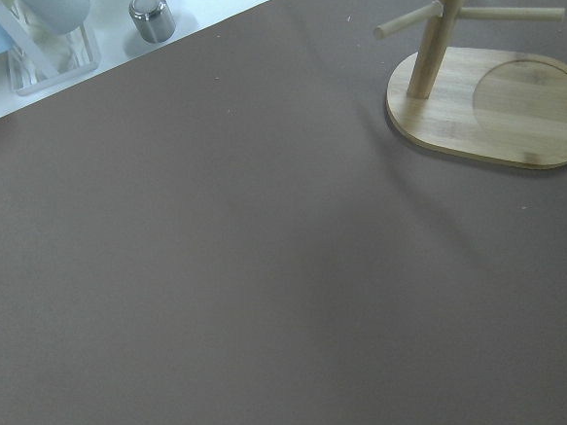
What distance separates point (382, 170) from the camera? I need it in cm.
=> Its depth is about 47.7 cm.
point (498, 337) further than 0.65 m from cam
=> no
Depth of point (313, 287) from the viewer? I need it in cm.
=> Looks like 43.9 cm.
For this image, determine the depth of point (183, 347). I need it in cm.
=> Roughly 42.9 cm from the viewpoint.
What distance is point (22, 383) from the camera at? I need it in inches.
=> That's 16.9 in.
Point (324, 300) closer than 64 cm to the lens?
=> yes
